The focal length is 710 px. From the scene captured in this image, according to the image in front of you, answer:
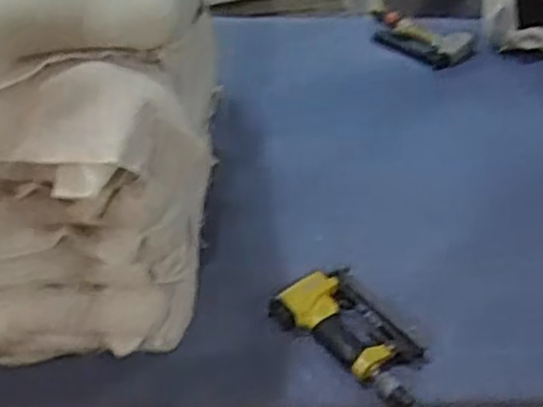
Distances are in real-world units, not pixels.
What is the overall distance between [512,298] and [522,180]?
0.509 m

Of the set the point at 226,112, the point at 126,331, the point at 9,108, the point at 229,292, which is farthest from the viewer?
the point at 226,112

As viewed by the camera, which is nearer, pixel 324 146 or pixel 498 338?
pixel 498 338

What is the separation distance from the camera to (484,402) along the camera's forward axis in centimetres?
99.1

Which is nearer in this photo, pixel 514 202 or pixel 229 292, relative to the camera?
pixel 229 292

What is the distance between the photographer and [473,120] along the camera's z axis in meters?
1.488

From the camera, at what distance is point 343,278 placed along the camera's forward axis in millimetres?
1065

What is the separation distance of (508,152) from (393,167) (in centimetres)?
28.4

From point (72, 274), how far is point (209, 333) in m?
0.238

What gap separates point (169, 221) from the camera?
85.9cm

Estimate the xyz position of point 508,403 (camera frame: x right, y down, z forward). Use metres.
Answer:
(0.331, 0.279, 0.992)

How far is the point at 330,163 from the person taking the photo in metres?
1.437

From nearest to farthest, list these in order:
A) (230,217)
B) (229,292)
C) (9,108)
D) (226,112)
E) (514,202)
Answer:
(9,108) → (229,292) → (230,217) → (226,112) → (514,202)

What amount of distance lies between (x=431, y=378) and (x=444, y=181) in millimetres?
574

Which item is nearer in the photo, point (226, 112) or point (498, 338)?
point (498, 338)

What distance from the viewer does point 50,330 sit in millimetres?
953

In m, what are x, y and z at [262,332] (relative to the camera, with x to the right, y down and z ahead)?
(-0.012, 0.190, 1.062)

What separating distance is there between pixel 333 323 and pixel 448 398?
18.8 centimetres

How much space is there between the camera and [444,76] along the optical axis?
1.492 meters

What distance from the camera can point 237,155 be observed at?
4.442 ft

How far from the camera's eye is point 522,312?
1085mm

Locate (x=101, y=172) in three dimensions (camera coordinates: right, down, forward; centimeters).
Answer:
(-16.8, -3.1, 71.4)

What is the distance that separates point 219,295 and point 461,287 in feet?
1.215
